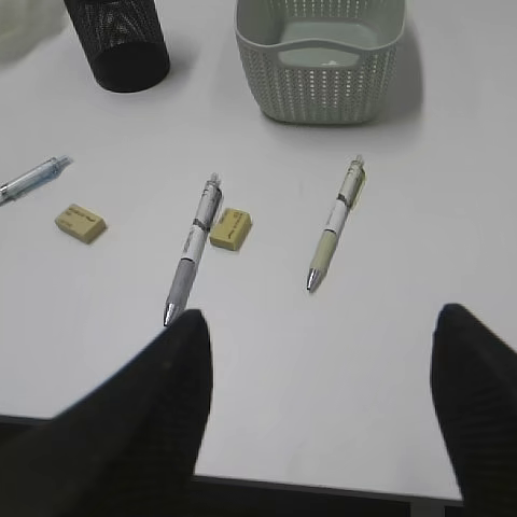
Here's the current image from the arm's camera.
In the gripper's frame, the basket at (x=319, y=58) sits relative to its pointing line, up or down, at 1.0 inches up.
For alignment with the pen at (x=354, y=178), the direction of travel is right.
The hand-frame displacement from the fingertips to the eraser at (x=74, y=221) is 7.5 inches left, 3.4 inches down and 11.4 inches forward.
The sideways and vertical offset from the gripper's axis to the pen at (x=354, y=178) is 1.2 inches right and 2.6 inches down.
